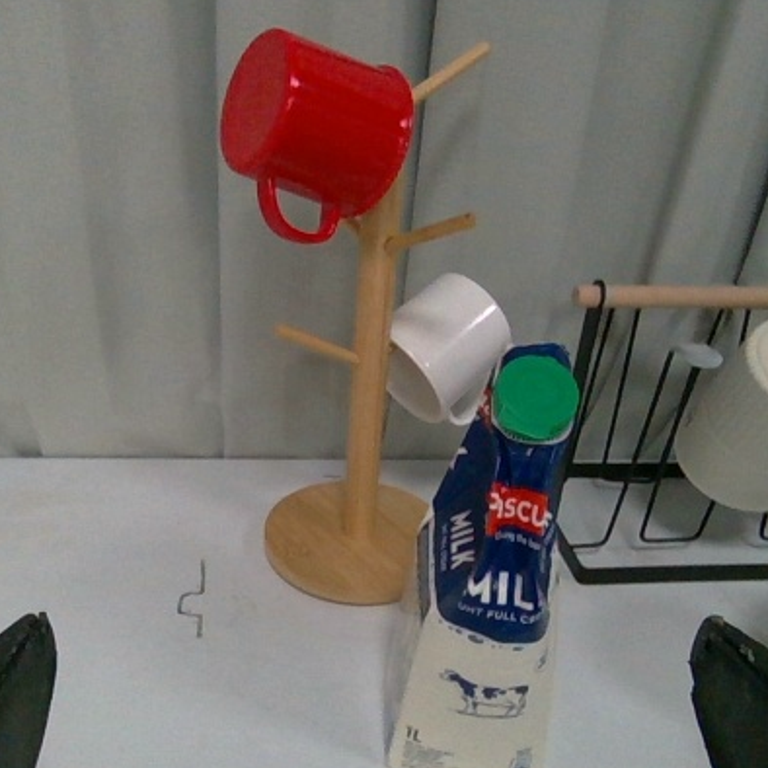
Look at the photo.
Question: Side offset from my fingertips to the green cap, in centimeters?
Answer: 7.9 centimetres to the right

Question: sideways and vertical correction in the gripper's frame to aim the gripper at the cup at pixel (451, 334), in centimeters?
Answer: 8.5 centimetres to the right / 9.3 centimetres down

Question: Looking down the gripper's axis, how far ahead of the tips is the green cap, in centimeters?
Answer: about 17.1 centimetres

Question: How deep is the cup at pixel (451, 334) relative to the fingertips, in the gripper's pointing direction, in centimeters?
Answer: about 34.5 centimetres

